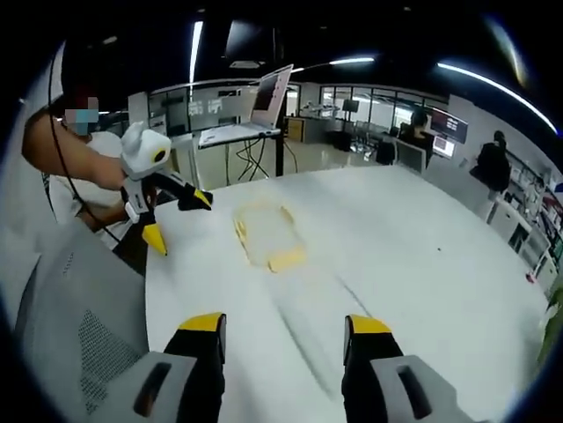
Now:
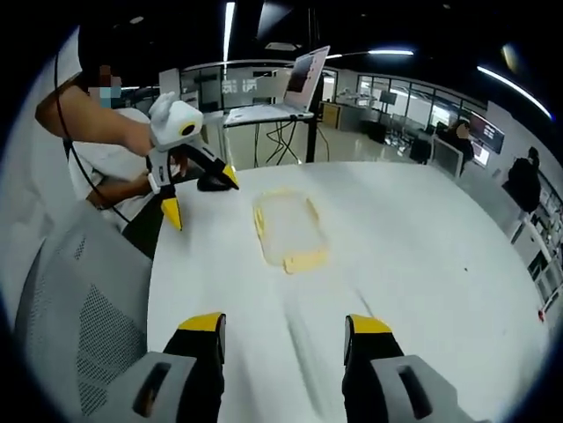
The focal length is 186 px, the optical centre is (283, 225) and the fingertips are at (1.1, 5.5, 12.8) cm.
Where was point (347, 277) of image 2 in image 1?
[329, 269]
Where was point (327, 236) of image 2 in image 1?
[304, 238]
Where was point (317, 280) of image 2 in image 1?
[301, 275]
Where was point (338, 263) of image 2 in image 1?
[318, 259]
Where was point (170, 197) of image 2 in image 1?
[151, 223]
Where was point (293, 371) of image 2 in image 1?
[295, 358]
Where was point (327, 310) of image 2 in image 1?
[317, 299]
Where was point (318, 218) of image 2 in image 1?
[294, 223]
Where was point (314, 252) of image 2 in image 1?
[294, 252]
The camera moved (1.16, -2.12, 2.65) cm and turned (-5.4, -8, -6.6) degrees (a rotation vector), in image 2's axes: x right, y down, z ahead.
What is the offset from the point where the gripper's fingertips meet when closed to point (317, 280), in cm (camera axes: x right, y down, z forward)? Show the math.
Same point in image 1: (301, 275)
Lens distortion: small
With the camera's turn undone = (301, 275) rotated by (5.4, 8, 6.6) degrees = (322, 261)
Disparity in y = 261 - 280 = -19 px
Pixels from centre = 261 - 225 = 36 px
Depth = (focal length * move down - pixels from centre * move ahead) / disparity = (186 * (-2.12) - 36 * 2.65) / (-19) = (-394.32 - 95.4) / (-19) = -489.72 / (-19) = 25.8 cm
Right of the camera ~ 4.9 cm
Down from the camera ~ 8.0 cm
Offset = (right, down, depth) - fingertips = (4.9, 8.0, 25.8) - (1.1, 5.5, 12.8) = (3.8, 2.5, 13.0) cm
Would the fingertips close on that exact spot? no
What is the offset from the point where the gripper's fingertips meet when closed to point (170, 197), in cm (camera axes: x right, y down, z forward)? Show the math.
Same point in image 1: (151, 223)
Lens distortion: too large to triangulate
Depth by eye ~ 23.2 cm
Right of the camera ~ -16.4 cm
Down from the camera ~ -4.0 cm
Offset = (right, down, depth) - fingertips = (-16.4, -4.0, 23.2) - (1.1, 5.5, 12.8) = (-17.5, -9.5, 10.4) cm
Would the fingertips close on that exact spot? no
